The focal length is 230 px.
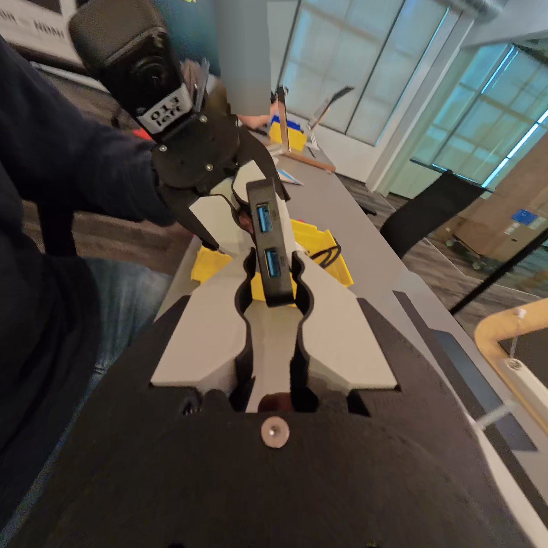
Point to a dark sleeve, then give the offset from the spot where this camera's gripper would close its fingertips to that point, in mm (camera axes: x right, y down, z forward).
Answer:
[74, 165], offset (-272, -132, 160)

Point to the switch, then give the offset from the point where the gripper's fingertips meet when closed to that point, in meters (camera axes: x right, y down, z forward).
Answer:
(271, 246), offset (-0.002, 0.002, -0.048)

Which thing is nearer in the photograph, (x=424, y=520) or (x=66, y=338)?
(x=424, y=520)

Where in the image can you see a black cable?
[329, 255]

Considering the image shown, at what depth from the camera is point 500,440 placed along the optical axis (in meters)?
0.401

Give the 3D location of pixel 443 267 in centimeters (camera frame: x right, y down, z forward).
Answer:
(214.0, -8.1, 291.0)

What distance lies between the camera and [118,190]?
0.315m

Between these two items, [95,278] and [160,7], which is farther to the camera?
[160,7]

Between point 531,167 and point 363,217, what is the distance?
3.226m

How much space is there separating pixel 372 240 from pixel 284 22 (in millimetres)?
4740

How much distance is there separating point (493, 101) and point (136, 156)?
6543 mm

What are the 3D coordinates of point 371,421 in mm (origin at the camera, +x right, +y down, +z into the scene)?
(22, 33, 52)

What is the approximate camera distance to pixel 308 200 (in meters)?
1.086

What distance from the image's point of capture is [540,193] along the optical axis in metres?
2.596

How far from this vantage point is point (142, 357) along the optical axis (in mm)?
69

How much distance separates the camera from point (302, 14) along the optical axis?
363.0 cm

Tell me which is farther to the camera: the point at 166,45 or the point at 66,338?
the point at 66,338

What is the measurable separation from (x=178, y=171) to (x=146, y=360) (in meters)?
0.160

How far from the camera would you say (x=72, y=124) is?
30.0 cm

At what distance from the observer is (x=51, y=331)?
26.8 centimetres

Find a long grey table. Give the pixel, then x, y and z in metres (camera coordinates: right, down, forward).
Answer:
[340,213], at (0.318, -0.286, 1.093)
